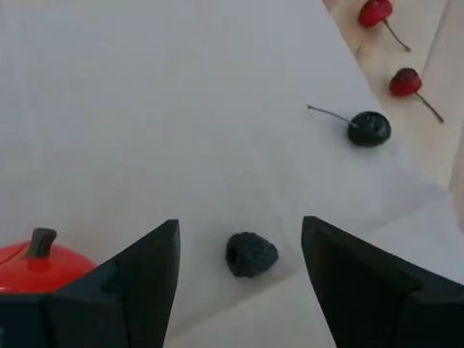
If the red tomato-like fruit at (9, 271) were in the middle of the frame, which direction, right or left, would the camera turn to put the blackberry at (251, 253) there instead? right
If a portrait-mode effect kept the foreground crisp and blurred the background, which of the dark cherry at (370, 128) or the red tomato-like fruit at (9, 271) would end up sharper? the red tomato-like fruit
Someone named the side of the red tomato-like fruit at (9, 271) that the blackberry at (251, 253) is on and got it wrong. Which side did they name, right or left? left
Suppose the planner mirrors the frame horizontally. Which side, left or right, holds the dark cherry at (370, 128)? left
If the robot collected items in top-down order as shown in the photo, which of the dark cherry at (370, 128) or the red tomato-like fruit at (9, 271) would be collected earlier? the dark cherry
If you crop this photo a little at a time from the top edge, which of the dark cherry at (370, 128) or the blackberry at (251, 253) gets cut off first? the dark cherry
